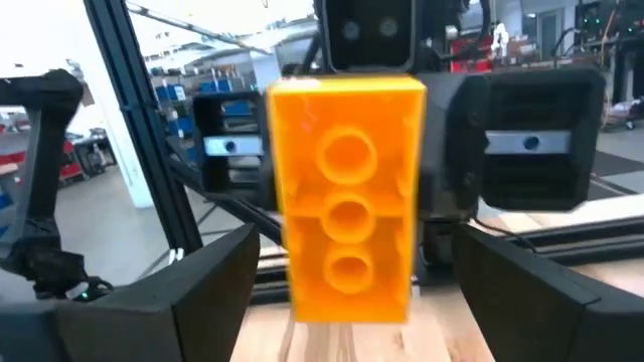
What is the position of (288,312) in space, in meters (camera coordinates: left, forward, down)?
(0.053, 0.457, 0.180)

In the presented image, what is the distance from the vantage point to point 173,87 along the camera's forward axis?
509.4 centimetres

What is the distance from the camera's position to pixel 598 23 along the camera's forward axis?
4.30m

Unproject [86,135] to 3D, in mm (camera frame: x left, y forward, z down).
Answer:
(3553, 4801, -712)

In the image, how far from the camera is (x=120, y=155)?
158.31 inches

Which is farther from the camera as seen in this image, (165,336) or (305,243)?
(305,243)

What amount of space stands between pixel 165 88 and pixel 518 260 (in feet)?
19.01

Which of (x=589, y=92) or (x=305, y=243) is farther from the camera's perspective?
(x=589, y=92)

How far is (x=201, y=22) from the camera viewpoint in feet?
15.96

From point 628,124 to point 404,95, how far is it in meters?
5.69

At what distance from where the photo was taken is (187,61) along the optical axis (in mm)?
5008

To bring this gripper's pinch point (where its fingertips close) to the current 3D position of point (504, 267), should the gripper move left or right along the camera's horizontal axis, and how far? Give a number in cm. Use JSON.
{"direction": "right", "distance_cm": 3.3}

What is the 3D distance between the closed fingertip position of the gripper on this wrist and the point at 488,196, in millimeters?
85

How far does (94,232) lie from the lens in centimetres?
373.4

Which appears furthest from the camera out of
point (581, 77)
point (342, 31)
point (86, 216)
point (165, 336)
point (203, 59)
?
point (203, 59)

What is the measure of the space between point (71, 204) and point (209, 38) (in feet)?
11.04

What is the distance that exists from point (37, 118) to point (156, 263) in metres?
2.52

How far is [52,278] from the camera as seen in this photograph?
502 millimetres

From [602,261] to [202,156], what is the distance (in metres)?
0.51

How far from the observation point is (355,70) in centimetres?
17.3

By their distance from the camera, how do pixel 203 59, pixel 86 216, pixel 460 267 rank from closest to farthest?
pixel 460 267 < pixel 86 216 < pixel 203 59

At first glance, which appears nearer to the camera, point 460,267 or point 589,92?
point 460,267

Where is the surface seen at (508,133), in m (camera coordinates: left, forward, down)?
(-0.082, 0.147, -0.023)

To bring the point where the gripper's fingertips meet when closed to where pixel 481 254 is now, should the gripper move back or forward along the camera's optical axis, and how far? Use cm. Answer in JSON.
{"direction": "back", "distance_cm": 2.1}

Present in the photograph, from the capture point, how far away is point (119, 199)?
4.86 meters

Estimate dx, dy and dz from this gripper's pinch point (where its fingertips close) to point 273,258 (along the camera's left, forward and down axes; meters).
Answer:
(0.103, 0.465, 0.114)
